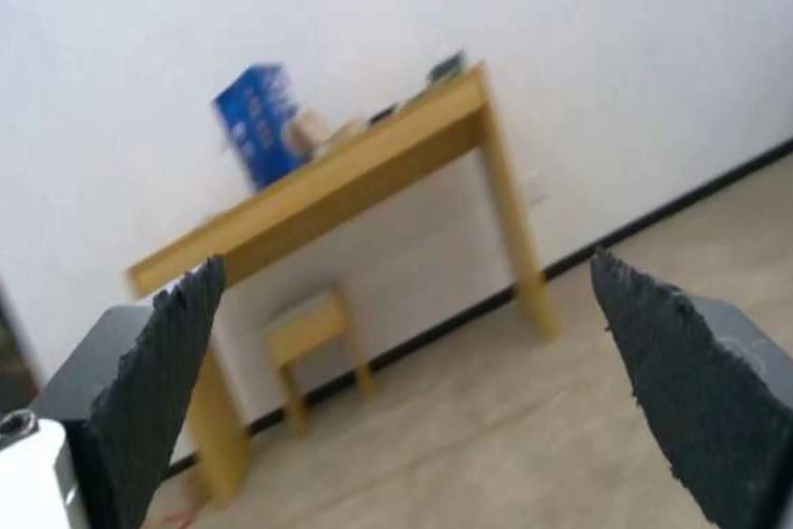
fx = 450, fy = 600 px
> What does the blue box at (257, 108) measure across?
Around 0.25 meters.
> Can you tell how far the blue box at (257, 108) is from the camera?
Around 1.50 meters.
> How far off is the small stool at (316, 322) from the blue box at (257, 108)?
Around 0.68 meters.
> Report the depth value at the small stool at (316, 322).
Around 1.86 meters.
